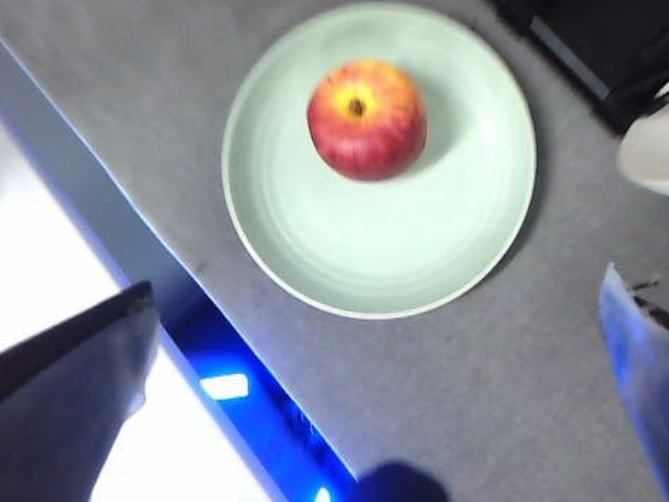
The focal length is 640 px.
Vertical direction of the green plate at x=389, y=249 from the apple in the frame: down
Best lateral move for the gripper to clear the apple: right.
